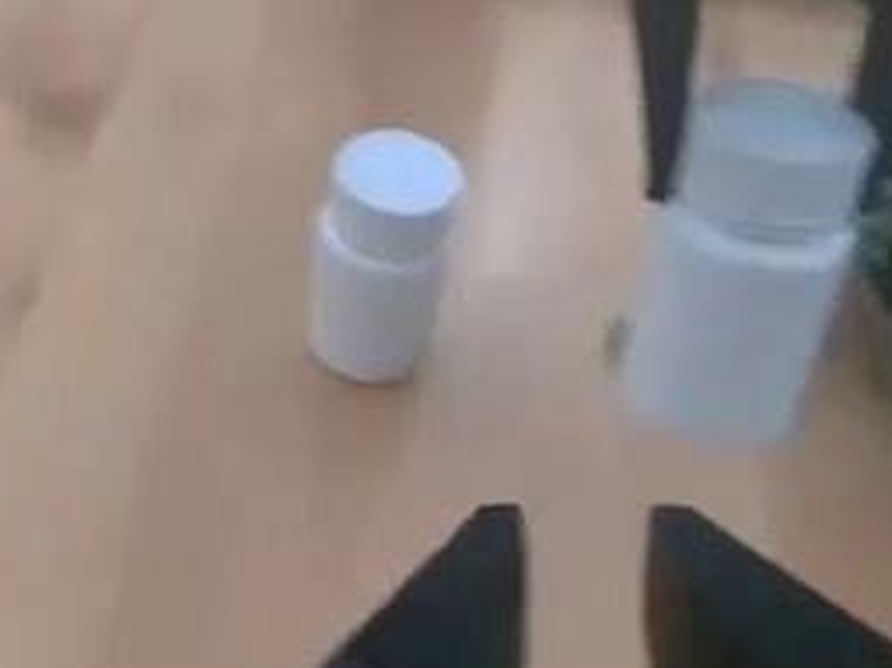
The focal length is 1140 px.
width of the white bottle seen at (386,218) in scene:
4 centimeters
the white bottle seen at (386,218) end-to-end length:
8 centimeters
camera range to the white bottle seen at (386,218):
31 centimeters
